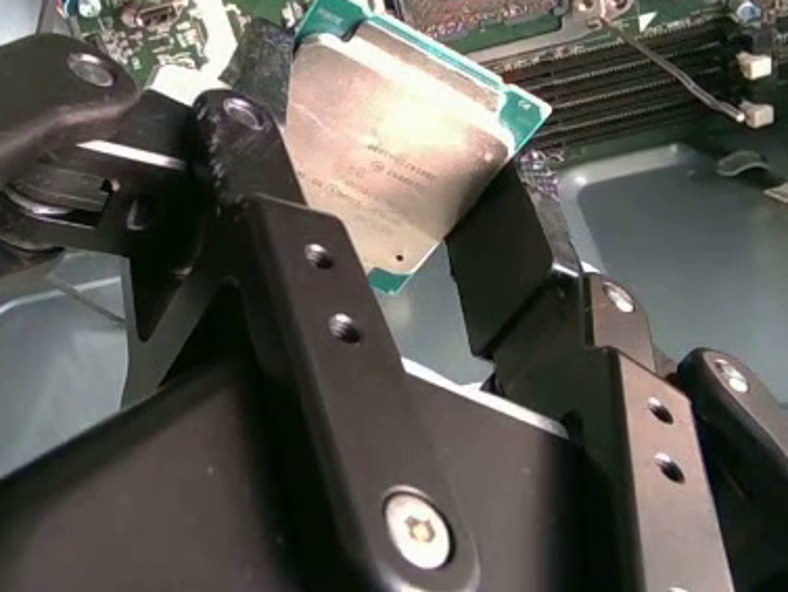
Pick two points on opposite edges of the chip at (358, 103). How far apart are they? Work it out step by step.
Real span: about 4.2 cm
Edge pixels: (296, 49), (471, 202)
Span in the image = sqrt((471 - 296)^2 + (202 - 49)^2) = 232 px
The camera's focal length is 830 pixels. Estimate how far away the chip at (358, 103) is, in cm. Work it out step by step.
Distance = focal length * real span / span in the image = 830 * 4.2 / 232 = 15.0 cm
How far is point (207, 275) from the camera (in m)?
0.098
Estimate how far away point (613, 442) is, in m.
0.088
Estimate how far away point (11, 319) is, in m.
0.350
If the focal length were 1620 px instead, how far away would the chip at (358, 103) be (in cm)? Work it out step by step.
Distance = focal length * real span / span in the image = 1620 * 4.2 / 232 = 29.3 cm
